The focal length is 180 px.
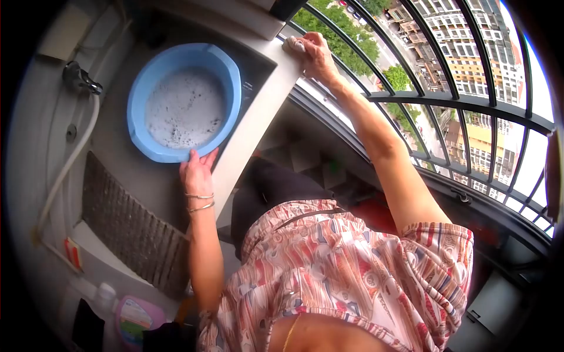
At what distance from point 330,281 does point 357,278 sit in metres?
0.031

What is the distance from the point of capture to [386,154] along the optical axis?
284 mm

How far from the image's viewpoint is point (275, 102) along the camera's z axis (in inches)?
14.48

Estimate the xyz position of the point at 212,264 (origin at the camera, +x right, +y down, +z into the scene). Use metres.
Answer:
(-0.133, 0.170, 0.297)

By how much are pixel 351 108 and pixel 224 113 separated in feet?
0.963

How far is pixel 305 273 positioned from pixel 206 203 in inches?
9.18

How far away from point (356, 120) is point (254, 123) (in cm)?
20.7

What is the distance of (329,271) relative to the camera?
16.9cm

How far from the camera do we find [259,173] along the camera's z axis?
2.373 feet

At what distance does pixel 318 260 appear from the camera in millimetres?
188

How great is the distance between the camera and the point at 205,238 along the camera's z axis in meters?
0.307

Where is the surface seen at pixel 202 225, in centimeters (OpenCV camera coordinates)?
(-15.4, 9.5, 31.1)

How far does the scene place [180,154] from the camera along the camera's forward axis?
1.167 feet

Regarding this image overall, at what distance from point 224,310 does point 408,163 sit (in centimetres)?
34.0

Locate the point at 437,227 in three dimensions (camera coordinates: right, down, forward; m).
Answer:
(0.166, 0.055, 0.136)

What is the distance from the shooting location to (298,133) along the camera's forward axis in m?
1.421

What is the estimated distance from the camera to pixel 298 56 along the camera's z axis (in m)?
0.333

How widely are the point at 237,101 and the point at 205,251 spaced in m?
0.317
